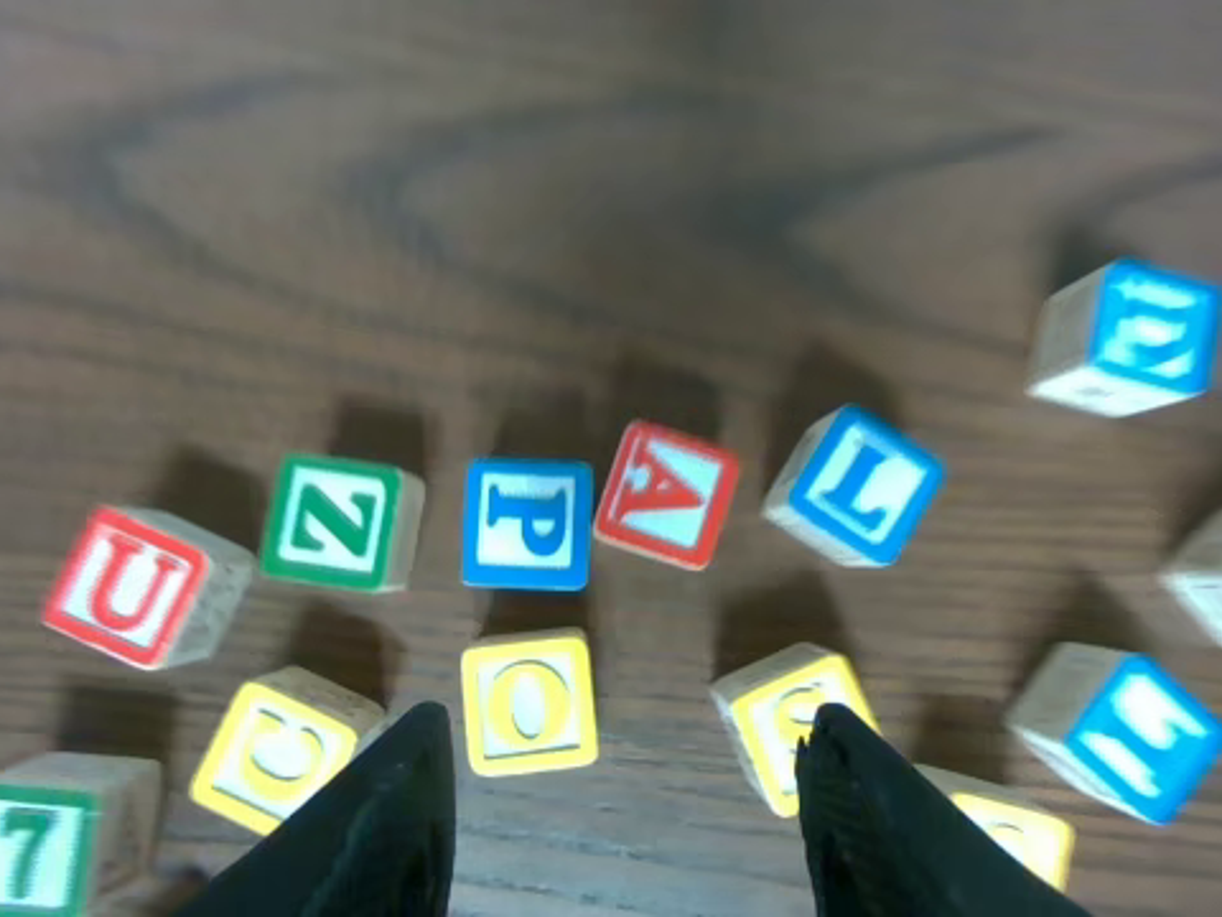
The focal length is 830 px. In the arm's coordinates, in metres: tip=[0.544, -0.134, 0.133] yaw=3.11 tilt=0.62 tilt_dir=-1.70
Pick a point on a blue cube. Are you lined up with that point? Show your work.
Blue cube: pixel (528, 497)
Where the gripper would land if it went straight down: (585, 669)
Error right in the image: about -0.014 m
Error up in the image: about 0.041 m
Image right, in the arm's axes = (cos(yaw), sin(yaw)) = (cos(3.11), sin(3.11)) = (-1.000, 0.032)
Image up, in the arm's axes = (-sin(yaw), cos(yaw)) = (-0.032, -1.000)
Move = error right * image right + error up * image up = -0.014 * (-1.000, 0.032) + 0.041 * (-0.032, -1.000) = (0.013, -0.041) m
Target = tip + move = (0.544, -0.134) + (0.013, -0.041) = (0.557, -0.175) m
Length of the move = sqrt(0.013^2 + (-0.041)^2) = 0.043 m
Lined up (within 0.02 m)? 0.043 >= 0.02, so no
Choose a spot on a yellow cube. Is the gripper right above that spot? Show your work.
Yellow cube: pixel (528, 673)
Where the gripper would land if it went straight down: (585, 669)
Error right in the image: about -0.013 m
Error up in the image: about -0.001 m
Image right, in the arm's axes = (cos(yaw), sin(yaw)) = (cos(3.11), sin(3.11)) = (-1.000, 0.032)
Image up, in the arm's axes = (-sin(yaw), cos(yaw)) = (-0.032, -1.000)
Move = error right * image right + error up * image up = -0.013 * (-1.000, 0.032) + (-0.001) * (-0.032, -1.000) = (0.013, 0.001) m
Target = tip + move = (0.544, -0.134) + (0.013, 0.001) = (0.557, -0.133) m
Length of the move = sqrt(0.013^2 + 0.001^2) = 0.013 m
Lined up (within 0.02 m)? 0.013 < 0.02, so yes
